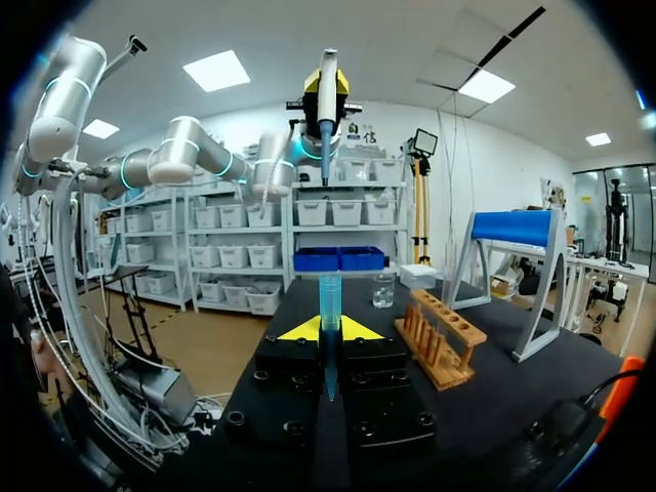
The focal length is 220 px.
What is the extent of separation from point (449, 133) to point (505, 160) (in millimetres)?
1223

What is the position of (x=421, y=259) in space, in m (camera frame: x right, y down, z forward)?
(0.943, 0.212, 2.148)

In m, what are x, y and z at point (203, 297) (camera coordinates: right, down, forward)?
(-1.527, 0.687, 2.168)

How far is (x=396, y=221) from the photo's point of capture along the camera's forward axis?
242.7cm

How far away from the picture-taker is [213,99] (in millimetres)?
2066

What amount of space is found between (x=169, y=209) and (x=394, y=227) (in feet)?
9.733

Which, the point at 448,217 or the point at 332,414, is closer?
the point at 332,414

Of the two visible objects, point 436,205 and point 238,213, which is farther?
point 436,205

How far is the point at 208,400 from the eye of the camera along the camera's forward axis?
84.4 cm

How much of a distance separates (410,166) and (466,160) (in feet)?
4.491

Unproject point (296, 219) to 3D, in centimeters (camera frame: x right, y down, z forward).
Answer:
(-34.9, -19.4, 208.4)

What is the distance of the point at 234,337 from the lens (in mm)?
1647

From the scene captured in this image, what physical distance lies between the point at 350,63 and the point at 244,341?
2848 mm

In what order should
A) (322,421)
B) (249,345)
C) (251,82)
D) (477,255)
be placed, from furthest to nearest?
(477,255), (251,82), (249,345), (322,421)

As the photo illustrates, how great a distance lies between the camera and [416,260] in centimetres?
195.1

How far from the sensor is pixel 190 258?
6.645 feet

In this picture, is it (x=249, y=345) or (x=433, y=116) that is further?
(x=433, y=116)

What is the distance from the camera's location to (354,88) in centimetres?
217.2

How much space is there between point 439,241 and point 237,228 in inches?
95.35

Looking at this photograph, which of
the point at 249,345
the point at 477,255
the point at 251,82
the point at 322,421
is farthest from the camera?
the point at 477,255

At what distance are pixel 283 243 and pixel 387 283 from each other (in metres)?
1.589

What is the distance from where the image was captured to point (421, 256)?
216.2 centimetres

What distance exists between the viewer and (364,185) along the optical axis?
6.499 feet
